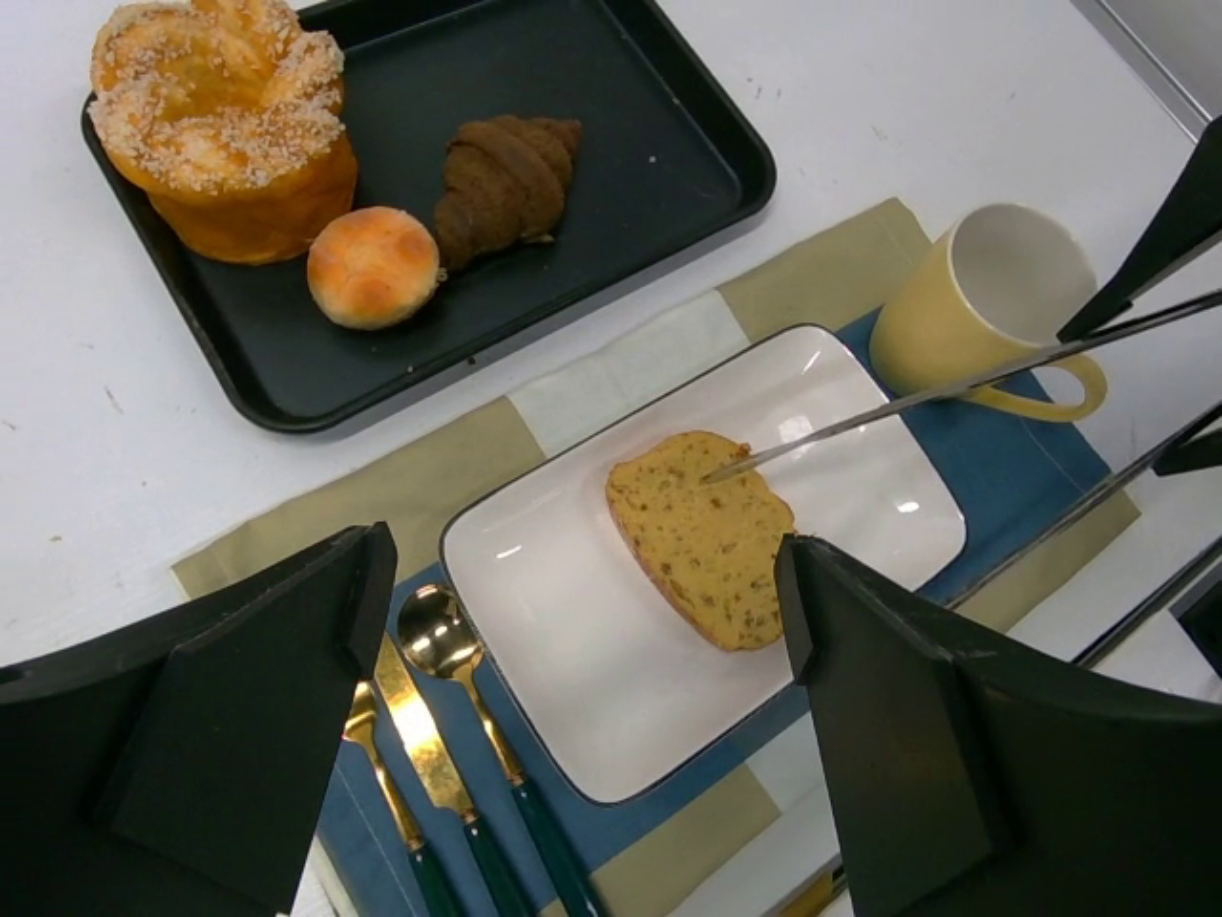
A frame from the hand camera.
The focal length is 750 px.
How wide does the bun located at column 375, row 262 measure? Report lengths in inches. Leave out the unit. -> 2.7
If you measured straight from the plate located at column 621, row 688 to the bun located at column 375, row 262 with a ruler, what would you get? Report lengths in inches. Leave out the unit. -> 9.5
Identify the one closer to the camera: the plate located at column 621, row 688 or the cup. -> plate
How far apart, point to point, are the croissant located at column 506, row 172 and the cup located at column 990, row 297? Report lengths in inches. Leave out the unit. -> 10.7
